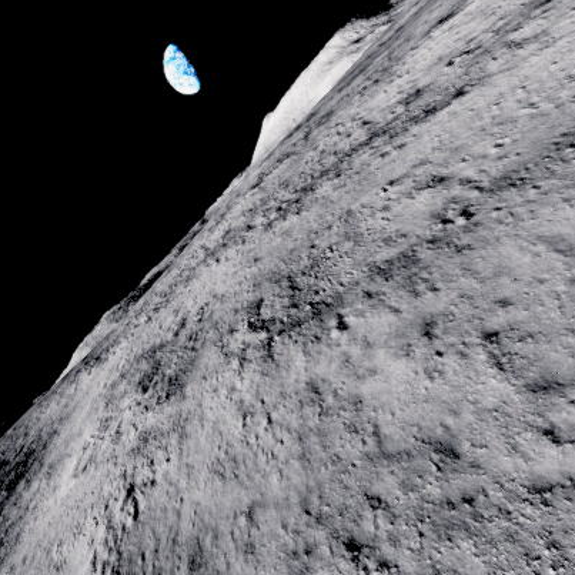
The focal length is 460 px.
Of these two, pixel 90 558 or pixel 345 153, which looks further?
pixel 345 153

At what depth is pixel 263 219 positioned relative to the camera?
4158cm

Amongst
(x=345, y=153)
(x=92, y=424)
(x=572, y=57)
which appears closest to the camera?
(x=572, y=57)

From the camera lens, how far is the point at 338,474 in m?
11.1

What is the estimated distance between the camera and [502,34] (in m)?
24.6

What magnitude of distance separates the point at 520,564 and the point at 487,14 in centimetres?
3286

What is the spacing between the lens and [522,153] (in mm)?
15258

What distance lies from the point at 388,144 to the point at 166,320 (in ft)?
90.2

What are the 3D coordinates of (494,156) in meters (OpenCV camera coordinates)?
(7.62, -4.74, 16.59)

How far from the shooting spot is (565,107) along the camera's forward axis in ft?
49.7

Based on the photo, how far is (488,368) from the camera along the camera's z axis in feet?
32.7

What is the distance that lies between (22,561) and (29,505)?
1154cm

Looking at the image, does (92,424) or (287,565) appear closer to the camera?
(287,565)

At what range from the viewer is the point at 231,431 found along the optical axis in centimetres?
1682

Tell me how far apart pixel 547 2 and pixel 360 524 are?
1015 inches

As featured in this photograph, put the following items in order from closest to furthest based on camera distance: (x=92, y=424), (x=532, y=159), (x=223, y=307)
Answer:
(x=532, y=159) → (x=223, y=307) → (x=92, y=424)

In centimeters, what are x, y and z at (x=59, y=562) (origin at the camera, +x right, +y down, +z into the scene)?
(-1019, 1245, 2047)

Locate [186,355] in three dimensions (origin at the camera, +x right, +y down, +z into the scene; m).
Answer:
(-6.13, 4.37, 28.71)

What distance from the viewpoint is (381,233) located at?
19332 millimetres

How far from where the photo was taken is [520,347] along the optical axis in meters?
9.74

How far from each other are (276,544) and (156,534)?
6.64 meters

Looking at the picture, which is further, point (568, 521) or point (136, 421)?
point (136, 421)

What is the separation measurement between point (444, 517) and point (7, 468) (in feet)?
209
